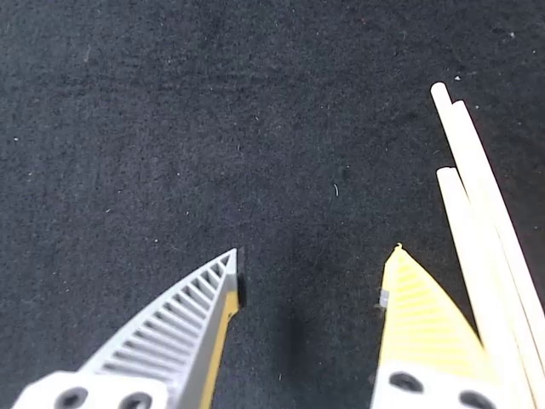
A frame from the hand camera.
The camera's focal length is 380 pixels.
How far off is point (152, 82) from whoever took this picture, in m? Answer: Looking through the camera, point (152, 82) is about 0.184 m away.
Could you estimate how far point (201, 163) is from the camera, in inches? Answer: Point (201, 163) has a depth from the camera of 6.7 in.
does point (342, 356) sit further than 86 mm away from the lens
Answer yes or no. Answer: yes
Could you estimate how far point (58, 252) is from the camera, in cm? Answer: Along the camera's viewing axis, point (58, 252) is 16.2 cm out.
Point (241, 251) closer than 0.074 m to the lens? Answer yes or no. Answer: no
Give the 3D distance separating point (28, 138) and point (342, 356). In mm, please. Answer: Point (28, 138) and point (342, 356) sit about 169 mm from each other.
